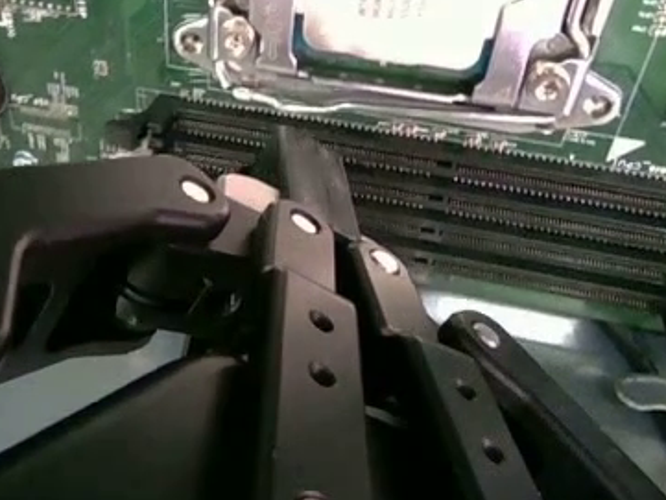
Find the distance between the spot at pixel (205, 61) and the camera.
[A] 0.349 metres
[B] 0.688 metres
[C] 0.177 metres
[D] 1.357 metres
Answer:
C
I want to know how far the spot at pixel (246, 268) is from the camera.
[A] 0.244 metres
[B] 0.054 metres
[C] 0.519 metres
[D] 0.114 metres
Answer:
D
In the actual world, the spot at pixel (408, 250) is how far from the spot at pixel (615, 58)?
[A] 0.070 metres
[B] 0.149 metres
Answer:
A
What's the length of the vector from the spot at pixel (246, 268) to the spot at pixel (272, 327)?
[A] 0.056 metres
[B] 0.026 metres
[C] 0.257 metres
[D] 0.120 metres
Answer:
B
Does the spot at pixel (615, 58) lie beyond 0.13 metres of the camera?
[A] No
[B] Yes
Answer:
B
Estimate how far from the lens the spot at pixel (272, 327) is.
[A] 0.034 metres
[B] 0.056 metres
[C] 0.090 metres
Answer:
C
Guess how far the spot at pixel (255, 251) is from the lens.
[A] 0.071 metres
[B] 0.114 metres
Answer:
B
depth of the spot at pixel (408, 250)
[A] 0.375 metres
[B] 0.110 metres
[C] 0.203 metres
[D] 0.059 metres
Answer:
C
